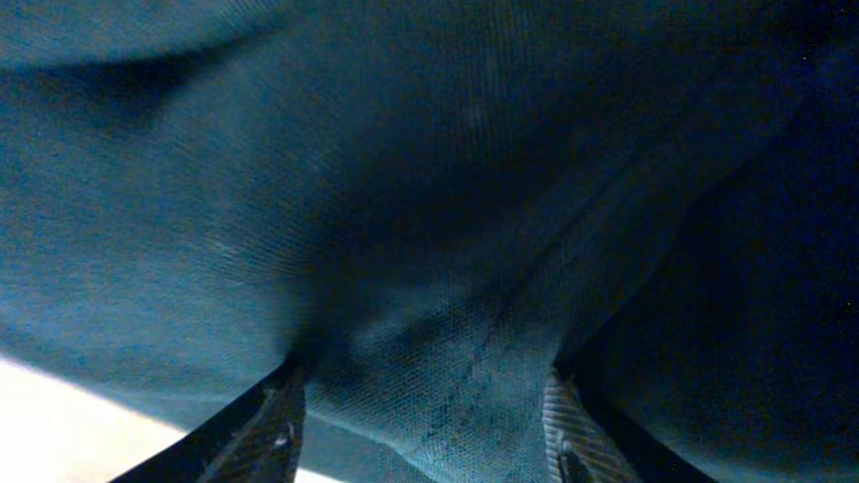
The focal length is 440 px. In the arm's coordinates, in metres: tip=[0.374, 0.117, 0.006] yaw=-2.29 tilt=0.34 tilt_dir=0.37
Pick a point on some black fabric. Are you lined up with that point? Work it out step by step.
Black fabric: at (373, 187)
Spot straight below the gripper: (427, 393)
Offset right in the picture: about -0.013 m
Offset up in the picture: about 0.046 m
Picture right, in the arm's axes = (cos(yaw), sin(yaw)) = (cos(-2.29), sin(-2.29)) = (-0.659, -0.752)
Picture up, in the arm's axes = (-sin(yaw), cos(yaw)) = (0.752, -0.659)
Move = offset right * picture right + offset up * picture up = -0.013 * (-0.659, -0.752) + 0.046 * (0.752, -0.659) = (0.043, -0.021) m
New position = tip + move = (0.374, 0.117) + (0.043, -0.021) = (0.417, 0.096) m
Length of the move = sqrt(0.043^2 + (-0.021)^2) = 0.048 m
Lined up (within 0.02 m)? 0.048 >= 0.02, so no
